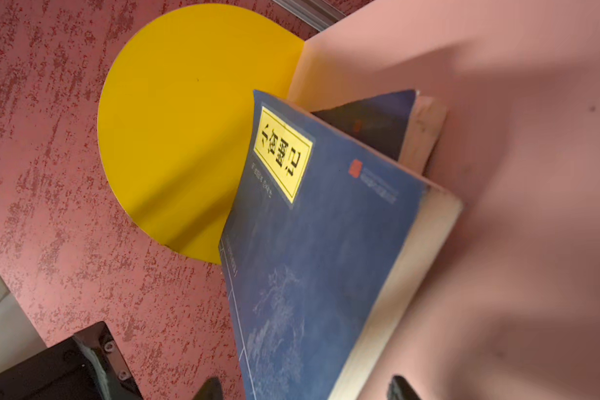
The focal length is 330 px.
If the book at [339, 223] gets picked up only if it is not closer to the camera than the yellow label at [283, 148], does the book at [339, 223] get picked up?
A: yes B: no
B
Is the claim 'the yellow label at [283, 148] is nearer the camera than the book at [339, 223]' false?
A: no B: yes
B
